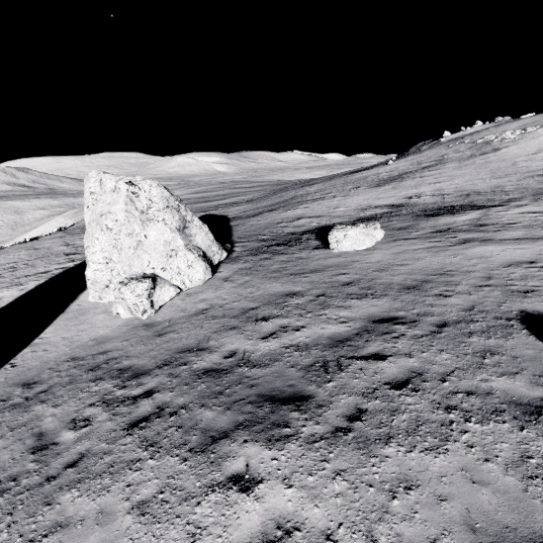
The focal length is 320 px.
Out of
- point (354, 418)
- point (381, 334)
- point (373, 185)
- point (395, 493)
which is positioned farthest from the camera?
point (373, 185)

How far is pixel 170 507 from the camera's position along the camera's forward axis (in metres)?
5.04

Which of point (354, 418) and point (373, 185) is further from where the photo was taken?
point (373, 185)

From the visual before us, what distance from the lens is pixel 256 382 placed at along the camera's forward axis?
7553 millimetres

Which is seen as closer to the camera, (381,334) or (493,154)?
(381,334)

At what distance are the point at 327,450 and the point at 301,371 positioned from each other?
7.69ft

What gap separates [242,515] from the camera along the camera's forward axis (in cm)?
466

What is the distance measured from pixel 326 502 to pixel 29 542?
499 centimetres

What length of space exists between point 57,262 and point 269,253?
2140 cm

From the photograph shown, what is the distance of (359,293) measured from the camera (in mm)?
11171

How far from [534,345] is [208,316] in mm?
9673

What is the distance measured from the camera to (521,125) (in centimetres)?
4644

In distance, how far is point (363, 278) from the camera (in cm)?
1243

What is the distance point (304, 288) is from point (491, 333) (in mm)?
6176

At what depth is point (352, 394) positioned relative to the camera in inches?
257

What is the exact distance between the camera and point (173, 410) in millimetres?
7222

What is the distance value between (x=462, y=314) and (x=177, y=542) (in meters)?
8.48

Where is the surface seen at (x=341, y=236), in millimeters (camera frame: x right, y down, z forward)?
(3531, -1742, 15958)

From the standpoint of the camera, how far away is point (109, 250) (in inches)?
511

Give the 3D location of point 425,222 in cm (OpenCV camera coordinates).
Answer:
(935, -300, 1924)

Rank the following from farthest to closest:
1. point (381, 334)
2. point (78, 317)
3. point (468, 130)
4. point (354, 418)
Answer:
point (468, 130) → point (78, 317) → point (381, 334) → point (354, 418)

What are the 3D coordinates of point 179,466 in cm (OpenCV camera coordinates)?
(-167, 353, 571)

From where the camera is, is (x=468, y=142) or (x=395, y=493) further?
(x=468, y=142)
